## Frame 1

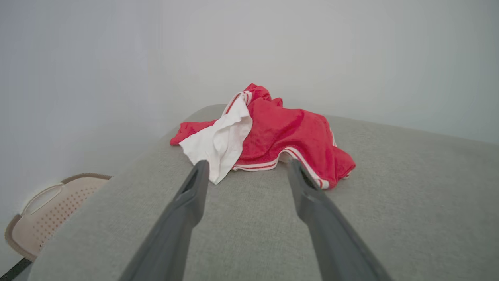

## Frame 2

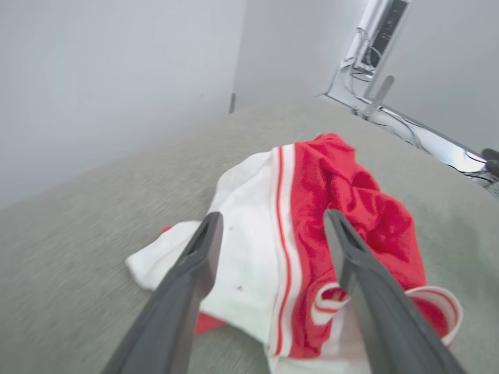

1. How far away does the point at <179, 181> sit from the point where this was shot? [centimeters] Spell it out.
twenty-nine centimetres
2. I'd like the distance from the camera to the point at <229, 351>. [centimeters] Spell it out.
eighteen centimetres
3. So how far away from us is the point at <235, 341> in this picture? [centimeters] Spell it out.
eighteen centimetres
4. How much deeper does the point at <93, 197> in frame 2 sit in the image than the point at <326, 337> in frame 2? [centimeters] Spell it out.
nine centimetres
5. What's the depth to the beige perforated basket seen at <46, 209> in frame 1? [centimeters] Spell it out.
fifty-eight centimetres
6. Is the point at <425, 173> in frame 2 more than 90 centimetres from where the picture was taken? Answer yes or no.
no
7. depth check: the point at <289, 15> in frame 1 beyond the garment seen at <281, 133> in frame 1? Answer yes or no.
yes
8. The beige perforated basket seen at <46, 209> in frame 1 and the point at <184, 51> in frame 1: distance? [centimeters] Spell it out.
sixty-five centimetres
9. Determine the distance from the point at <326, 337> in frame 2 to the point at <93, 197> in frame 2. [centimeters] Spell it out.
twenty-four centimetres
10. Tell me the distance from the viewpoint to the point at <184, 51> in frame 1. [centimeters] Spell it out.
sixty-five centimetres
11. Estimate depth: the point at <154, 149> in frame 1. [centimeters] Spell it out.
thirty-six centimetres
